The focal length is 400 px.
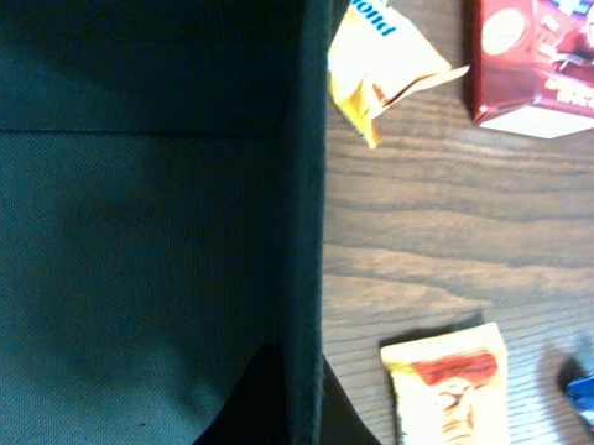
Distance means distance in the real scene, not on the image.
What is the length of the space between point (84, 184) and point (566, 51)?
0.221 metres

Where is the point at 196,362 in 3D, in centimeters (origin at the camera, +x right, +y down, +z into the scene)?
(-3.4, 4.7, 13.2)

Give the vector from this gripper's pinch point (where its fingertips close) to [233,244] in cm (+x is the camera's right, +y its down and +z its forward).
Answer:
(-1.8, -2.6, 4.1)

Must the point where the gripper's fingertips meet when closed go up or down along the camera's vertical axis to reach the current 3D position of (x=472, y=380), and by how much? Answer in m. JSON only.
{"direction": "down", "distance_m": 0.040}

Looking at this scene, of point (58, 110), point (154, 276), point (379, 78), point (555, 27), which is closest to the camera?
point (58, 110)

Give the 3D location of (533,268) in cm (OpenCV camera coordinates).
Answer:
(13.8, 2.7, 23.7)

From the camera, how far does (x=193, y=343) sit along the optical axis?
13.2 cm

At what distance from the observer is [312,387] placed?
6.8 cm

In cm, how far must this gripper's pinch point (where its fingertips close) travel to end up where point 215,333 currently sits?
4.6

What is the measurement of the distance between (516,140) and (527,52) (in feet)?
0.192

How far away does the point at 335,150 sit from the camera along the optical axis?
0.631ft

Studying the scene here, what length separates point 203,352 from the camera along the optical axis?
0.133 meters

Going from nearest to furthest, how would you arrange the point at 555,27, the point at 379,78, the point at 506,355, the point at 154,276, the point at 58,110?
1. the point at 58,110
2. the point at 154,276
3. the point at 379,78
4. the point at 555,27
5. the point at 506,355

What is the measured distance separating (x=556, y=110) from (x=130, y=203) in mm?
201

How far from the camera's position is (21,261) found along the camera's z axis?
11.7cm

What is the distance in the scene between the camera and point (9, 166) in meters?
0.115

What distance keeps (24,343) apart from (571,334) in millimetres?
281

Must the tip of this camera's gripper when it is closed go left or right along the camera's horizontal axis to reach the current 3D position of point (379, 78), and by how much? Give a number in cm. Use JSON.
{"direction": "right", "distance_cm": 3.7}

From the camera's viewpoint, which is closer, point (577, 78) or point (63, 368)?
point (63, 368)

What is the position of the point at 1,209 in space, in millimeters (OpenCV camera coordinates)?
(-87, -4, 115)

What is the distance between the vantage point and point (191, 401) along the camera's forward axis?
13.2cm

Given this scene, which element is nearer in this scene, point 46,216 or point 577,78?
point 46,216

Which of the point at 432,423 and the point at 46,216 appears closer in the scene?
the point at 46,216

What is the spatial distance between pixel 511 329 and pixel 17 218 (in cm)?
24.0

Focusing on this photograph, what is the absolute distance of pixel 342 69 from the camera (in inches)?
6.69

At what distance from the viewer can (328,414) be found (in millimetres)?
61

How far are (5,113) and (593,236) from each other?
31.1 cm
